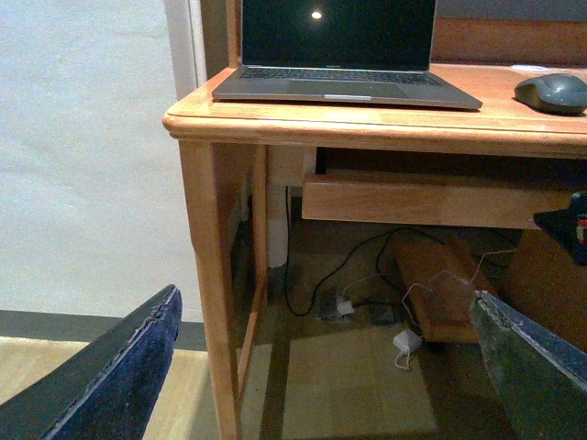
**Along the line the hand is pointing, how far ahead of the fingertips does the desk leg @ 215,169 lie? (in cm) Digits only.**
28.5

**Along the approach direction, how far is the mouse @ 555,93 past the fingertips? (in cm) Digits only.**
33.6

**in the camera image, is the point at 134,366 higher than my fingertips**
no

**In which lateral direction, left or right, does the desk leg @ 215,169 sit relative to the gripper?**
left

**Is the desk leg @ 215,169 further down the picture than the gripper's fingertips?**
no

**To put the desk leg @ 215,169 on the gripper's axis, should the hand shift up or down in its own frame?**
down

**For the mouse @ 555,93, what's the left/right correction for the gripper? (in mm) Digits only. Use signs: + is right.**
+278

